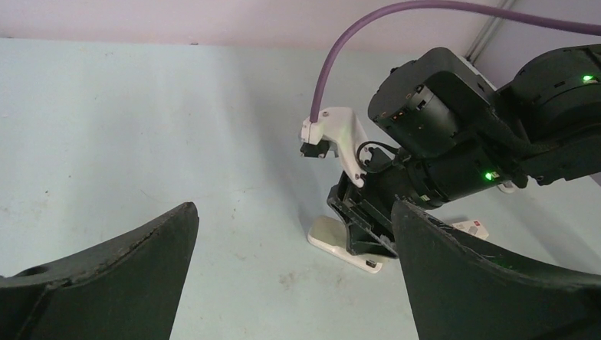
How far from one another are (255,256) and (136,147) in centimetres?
24.6

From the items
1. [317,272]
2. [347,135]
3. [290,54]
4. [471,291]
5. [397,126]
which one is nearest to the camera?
[471,291]

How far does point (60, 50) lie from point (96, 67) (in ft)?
0.27

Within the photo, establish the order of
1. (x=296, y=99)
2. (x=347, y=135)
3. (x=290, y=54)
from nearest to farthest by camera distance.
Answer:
(x=347, y=135) < (x=296, y=99) < (x=290, y=54)

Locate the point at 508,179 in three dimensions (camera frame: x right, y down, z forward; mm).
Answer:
(156, 7, 246)

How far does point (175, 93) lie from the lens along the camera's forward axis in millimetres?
583

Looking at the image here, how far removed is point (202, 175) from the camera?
1.575ft

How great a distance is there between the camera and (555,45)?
0.80m

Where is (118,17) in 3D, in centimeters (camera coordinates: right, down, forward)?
(-34.9, -29.2, 62.2)

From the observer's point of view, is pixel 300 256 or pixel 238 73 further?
pixel 238 73

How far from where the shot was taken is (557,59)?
0.23m

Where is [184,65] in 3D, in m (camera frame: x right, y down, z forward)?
(-0.228, -0.206, 0.642)

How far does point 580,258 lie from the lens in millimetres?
540

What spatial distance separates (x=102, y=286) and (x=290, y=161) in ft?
1.52

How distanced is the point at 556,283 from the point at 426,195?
24.0cm

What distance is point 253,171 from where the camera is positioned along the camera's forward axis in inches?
19.94

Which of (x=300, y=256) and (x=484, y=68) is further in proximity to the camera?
(x=484, y=68)

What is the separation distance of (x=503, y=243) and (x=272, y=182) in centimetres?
38.0

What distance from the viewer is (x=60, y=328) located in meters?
0.06

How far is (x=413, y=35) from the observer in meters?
0.88

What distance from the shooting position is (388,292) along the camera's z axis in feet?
1.40

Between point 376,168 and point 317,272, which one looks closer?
point 376,168
